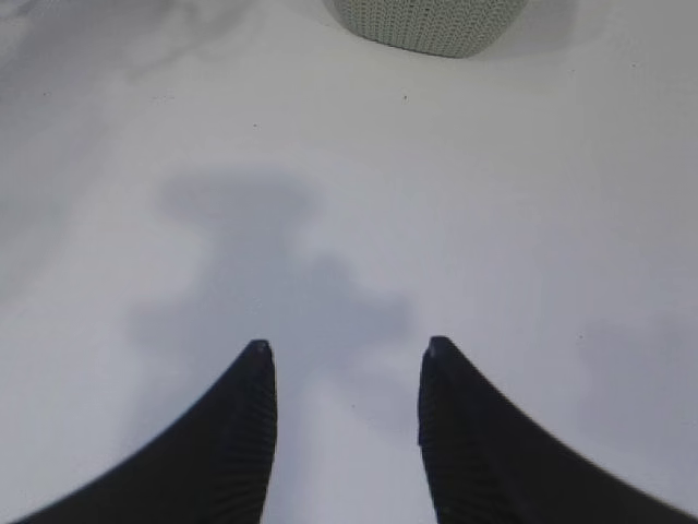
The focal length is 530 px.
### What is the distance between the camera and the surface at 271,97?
approx. 15 in

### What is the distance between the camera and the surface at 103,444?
approx. 12 in

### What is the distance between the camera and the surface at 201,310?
approx. 13 in

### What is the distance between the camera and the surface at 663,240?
approx. 14 in

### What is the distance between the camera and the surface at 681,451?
approx. 12 in

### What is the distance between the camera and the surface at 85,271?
approx. 13 in

